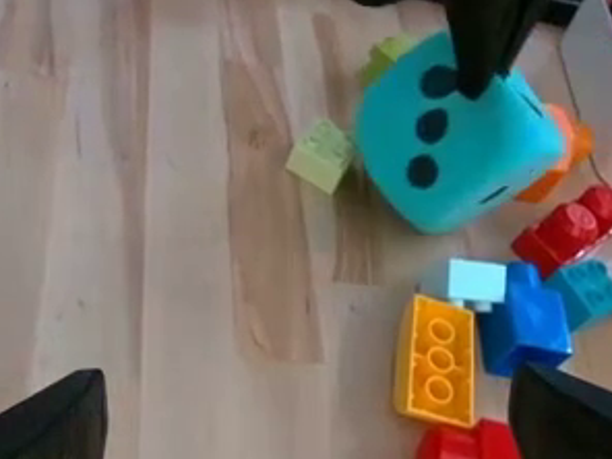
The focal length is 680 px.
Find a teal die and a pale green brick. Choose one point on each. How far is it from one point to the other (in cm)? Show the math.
Teal die: at (455, 149), depth ~ 32.8 cm
Pale green brick: at (321, 156), depth ~ 38.1 cm
Difference across the image ~ 6.1 cm
Depth difference = 38.1 - 32.8 = 5.3 cm
Total distance = sqrt(difference across the image**2 + depth difference**2) = sqrt(6.1**2 + 5.3**2) = 8.1 cm
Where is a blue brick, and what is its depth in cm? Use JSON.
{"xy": [524, 325], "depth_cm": 32.6}
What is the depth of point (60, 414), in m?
0.09
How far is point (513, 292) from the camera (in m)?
0.34
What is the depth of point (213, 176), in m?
0.37
